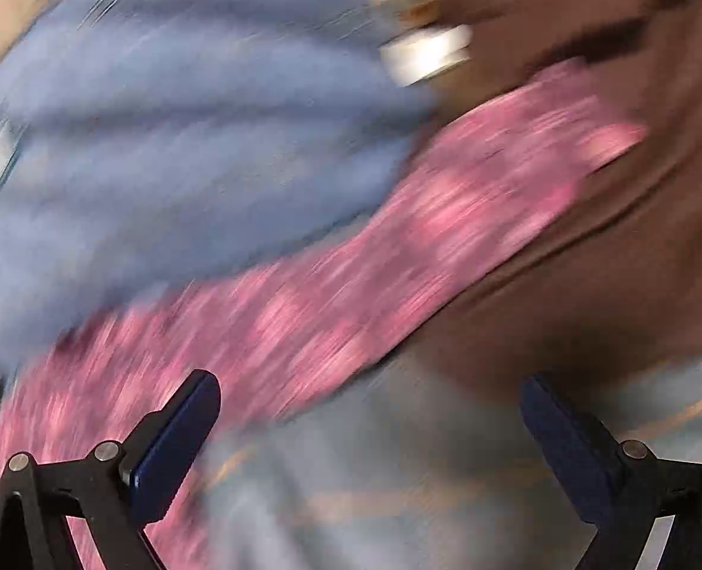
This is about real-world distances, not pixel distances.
[request] Work out how far the spot at pixel (349, 313) is from the spot at pixel (227, 124).
[reply] approximately 23.6 centimetres
[request] If I'm looking through this camera, how far away is the spot at pixel (563, 55)?
[reply] approximately 19.8 centimetres
[request] Please tell me the depth of the spot at pixel (227, 124) as seen from the camera.
[reply] approximately 33.9 centimetres
[request] please estimate depth for the spot at pixel (152, 138)
[reply] approximately 33.6 centimetres
